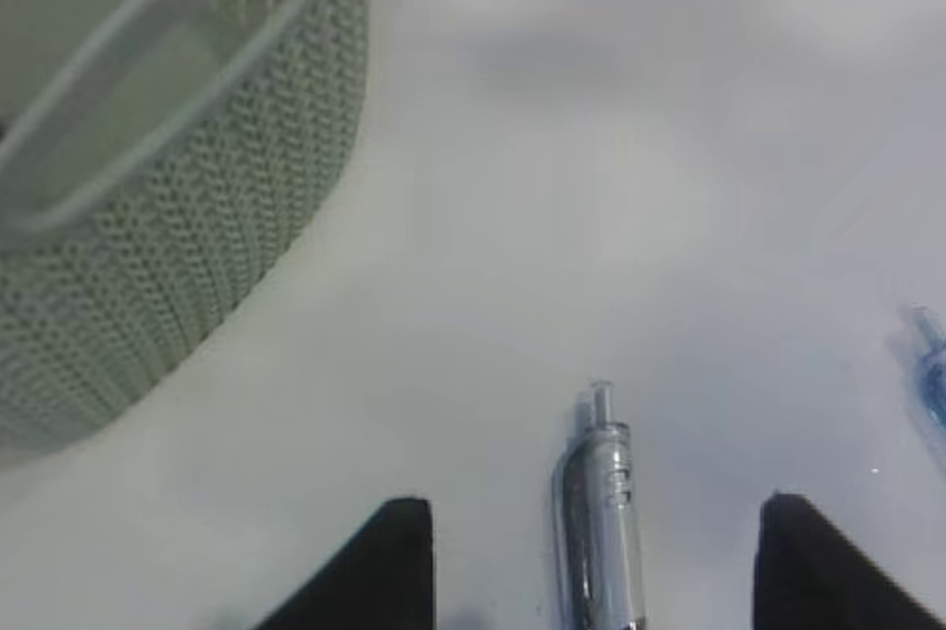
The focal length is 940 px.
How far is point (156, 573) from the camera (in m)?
0.20
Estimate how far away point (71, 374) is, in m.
0.18
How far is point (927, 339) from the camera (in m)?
0.23
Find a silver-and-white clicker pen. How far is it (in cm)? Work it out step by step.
Position in the image: (606, 613)
Edge pixels: (559, 601), (641, 593)
Apparent span = √((641 - 559)² + (601 - 593)²) = 82 px
Real span ≈ 1.8 cm
Depth = focal length · real span / apparent span = 940 · 1.8 / 82 = 20.6 cm
